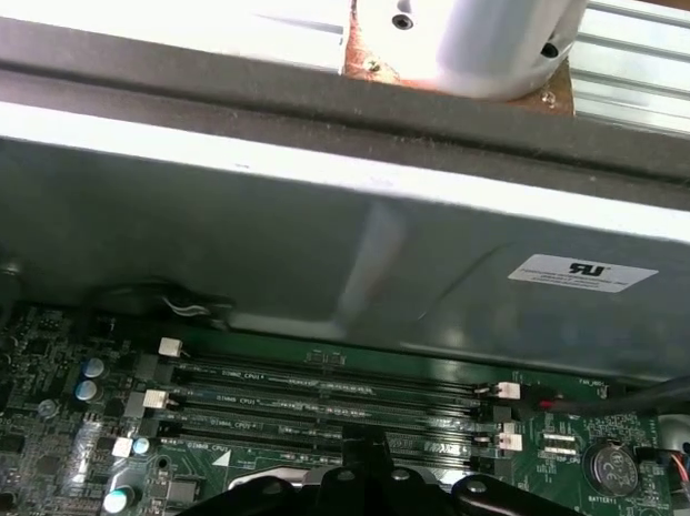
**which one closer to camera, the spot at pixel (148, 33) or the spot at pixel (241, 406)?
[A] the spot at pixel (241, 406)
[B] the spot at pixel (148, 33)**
[A] the spot at pixel (241, 406)

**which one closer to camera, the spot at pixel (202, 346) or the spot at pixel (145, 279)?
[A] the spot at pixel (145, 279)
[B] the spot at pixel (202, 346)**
[A] the spot at pixel (145, 279)

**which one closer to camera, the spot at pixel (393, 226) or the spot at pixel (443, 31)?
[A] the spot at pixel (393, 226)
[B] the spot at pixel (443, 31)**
[A] the spot at pixel (393, 226)

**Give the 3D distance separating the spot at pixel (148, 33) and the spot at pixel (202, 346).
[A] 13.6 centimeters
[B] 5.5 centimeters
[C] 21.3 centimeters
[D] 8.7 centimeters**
[C] 21.3 centimeters

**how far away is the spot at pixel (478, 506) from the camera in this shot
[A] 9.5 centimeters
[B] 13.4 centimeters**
[A] 9.5 centimeters

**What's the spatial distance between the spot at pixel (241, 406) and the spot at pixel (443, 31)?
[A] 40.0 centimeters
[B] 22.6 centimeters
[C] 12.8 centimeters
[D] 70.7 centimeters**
[B] 22.6 centimeters

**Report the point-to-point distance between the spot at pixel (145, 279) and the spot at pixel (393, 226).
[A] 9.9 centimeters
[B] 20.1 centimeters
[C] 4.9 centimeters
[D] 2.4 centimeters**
[A] 9.9 centimeters

